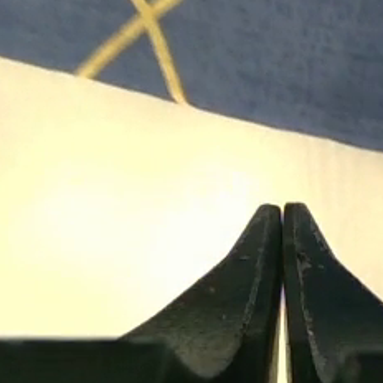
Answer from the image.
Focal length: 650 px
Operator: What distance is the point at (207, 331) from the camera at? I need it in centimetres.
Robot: The camera is 8.1 centimetres from the point at (207, 331).
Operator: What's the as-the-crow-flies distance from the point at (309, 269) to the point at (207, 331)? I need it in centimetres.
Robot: My estimate is 2.7 centimetres.
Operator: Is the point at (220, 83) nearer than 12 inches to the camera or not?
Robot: yes
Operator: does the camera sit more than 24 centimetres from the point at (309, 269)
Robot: no
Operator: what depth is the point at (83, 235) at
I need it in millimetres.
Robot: The point at (83, 235) sits about 267 millimetres away.
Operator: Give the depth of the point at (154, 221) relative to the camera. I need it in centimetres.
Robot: Depth: 24.2 centimetres.
